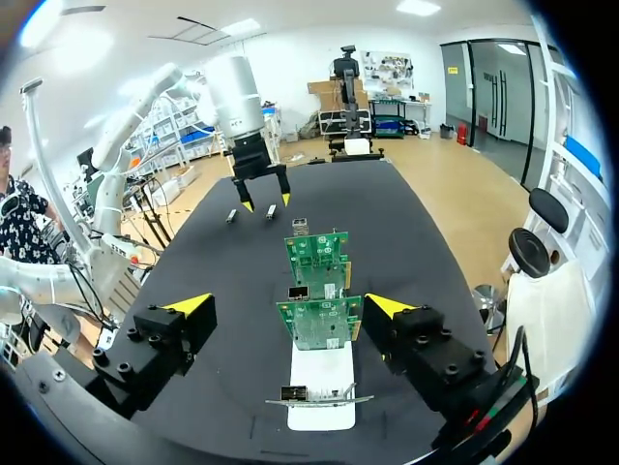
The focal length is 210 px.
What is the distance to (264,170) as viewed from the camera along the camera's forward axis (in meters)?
0.41

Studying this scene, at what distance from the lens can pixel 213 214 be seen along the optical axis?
1.884 ft

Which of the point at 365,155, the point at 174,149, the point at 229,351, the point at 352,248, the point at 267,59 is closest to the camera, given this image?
the point at 229,351

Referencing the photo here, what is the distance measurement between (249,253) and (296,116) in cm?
359.6

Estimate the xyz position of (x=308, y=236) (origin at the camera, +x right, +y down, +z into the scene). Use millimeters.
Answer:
(11, 11, 203)

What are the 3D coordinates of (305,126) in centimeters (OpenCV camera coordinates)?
(15.1, -182.9, 344.1)

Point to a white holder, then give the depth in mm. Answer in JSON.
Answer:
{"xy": [322, 373], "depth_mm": 204}

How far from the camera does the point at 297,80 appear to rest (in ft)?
9.61

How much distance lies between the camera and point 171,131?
12.259 feet

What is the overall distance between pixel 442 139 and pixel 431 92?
1.05 metres

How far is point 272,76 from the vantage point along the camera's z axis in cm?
287.2

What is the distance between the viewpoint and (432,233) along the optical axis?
36.1 cm

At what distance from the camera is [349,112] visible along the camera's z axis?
2.02 m

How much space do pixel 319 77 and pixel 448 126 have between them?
2.69 m

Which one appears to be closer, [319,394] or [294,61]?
[319,394]

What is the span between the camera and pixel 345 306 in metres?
0.15

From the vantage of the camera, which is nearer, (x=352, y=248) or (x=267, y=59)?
(x=352, y=248)
